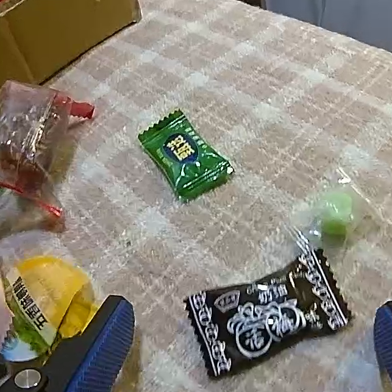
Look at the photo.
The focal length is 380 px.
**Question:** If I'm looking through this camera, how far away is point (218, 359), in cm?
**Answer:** about 11.3 centimetres

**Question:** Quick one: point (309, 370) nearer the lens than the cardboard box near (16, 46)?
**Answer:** yes

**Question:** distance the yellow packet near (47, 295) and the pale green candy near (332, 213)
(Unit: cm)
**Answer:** about 10.7 centimetres

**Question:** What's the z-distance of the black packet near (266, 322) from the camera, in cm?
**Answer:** about 11.2 centimetres

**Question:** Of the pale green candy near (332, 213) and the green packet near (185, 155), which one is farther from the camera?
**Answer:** the green packet

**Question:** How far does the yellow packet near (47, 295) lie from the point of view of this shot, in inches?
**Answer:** about 4.9 inches

